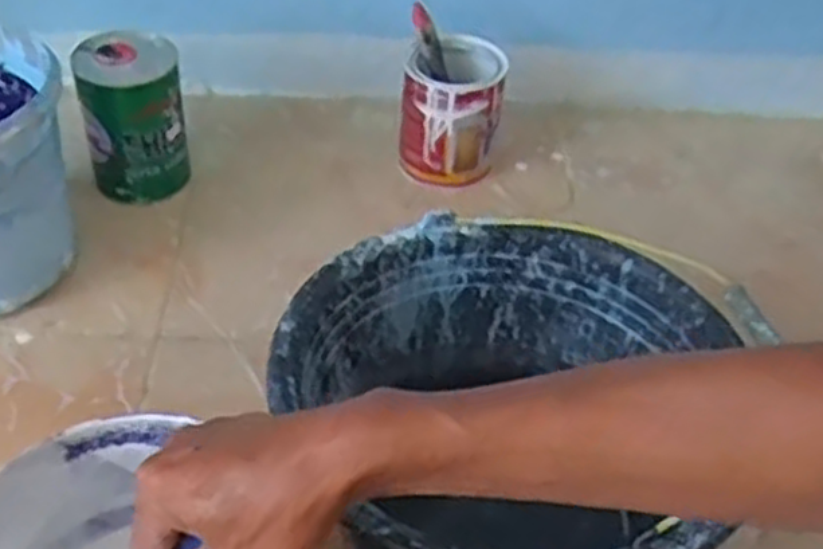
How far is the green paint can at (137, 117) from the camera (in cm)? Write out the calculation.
Edge pixels: (120, 31), (140, 203)
Real size ≈ 17.3 cm
Size in pixels = √((140 − 120)² + (203 − 31)²) = 173 px
Focal length ≈ 970 px
Depth = focal length × real size ÷ size in pixels = 970 × 17.3 ÷ 173 = 97.0 cm
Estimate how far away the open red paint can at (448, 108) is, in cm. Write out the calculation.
Edge pixels: (453, 34), (453, 186)
Real size ≈ 15.9 cm
Size in pixels = 186 − 34 = 152 px
Depth = focal length × real size ÷ size in pixels = 970 × 15.9 ÷ 152 = 101.5 cm
